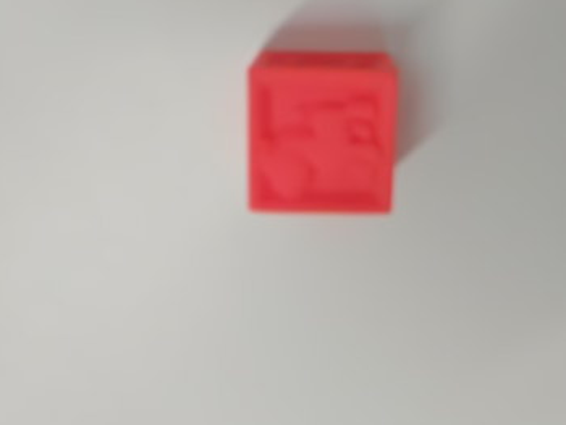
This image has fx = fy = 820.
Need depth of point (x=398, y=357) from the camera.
0.375 meters.
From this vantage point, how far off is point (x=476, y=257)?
0.360 meters.
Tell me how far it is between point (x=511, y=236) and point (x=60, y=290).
0.202 meters.
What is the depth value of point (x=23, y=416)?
0.393 meters.
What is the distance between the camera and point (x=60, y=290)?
0.373 meters.
